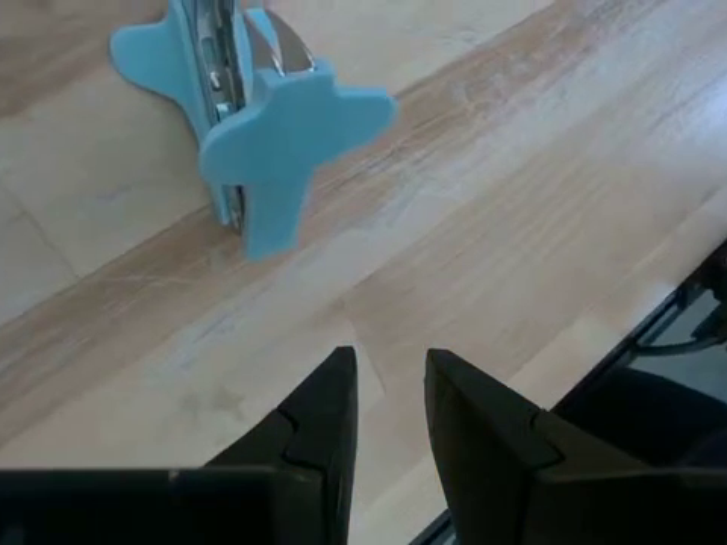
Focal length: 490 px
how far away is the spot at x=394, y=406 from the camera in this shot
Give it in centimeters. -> 18.6 centimeters
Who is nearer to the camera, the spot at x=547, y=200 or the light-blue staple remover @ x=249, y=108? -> The light-blue staple remover @ x=249, y=108
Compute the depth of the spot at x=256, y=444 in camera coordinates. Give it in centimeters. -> 6.4 centimeters
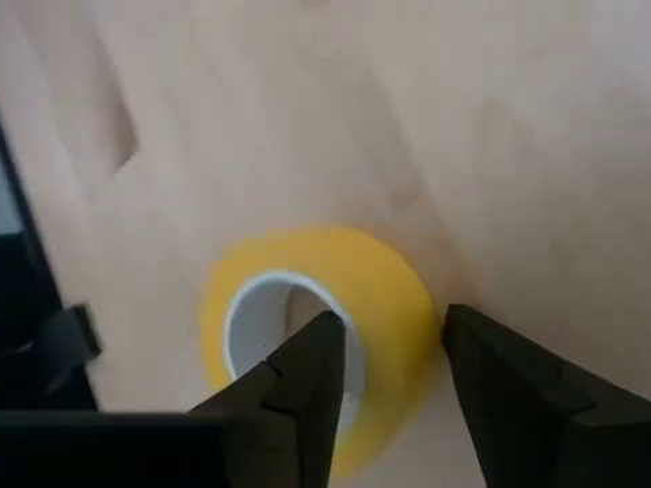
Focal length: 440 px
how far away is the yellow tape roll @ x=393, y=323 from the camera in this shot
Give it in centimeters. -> 9.2 centimeters
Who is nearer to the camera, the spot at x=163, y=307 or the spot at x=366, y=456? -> The spot at x=366, y=456
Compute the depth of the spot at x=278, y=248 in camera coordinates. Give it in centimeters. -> 10.4 centimeters
